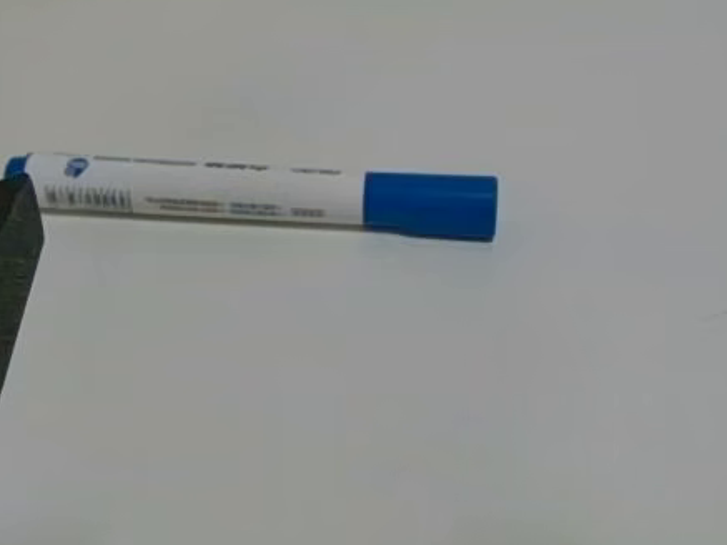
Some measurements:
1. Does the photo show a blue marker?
Yes
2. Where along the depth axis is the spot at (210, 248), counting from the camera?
~0.323 m
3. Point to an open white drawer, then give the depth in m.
Not in this picture
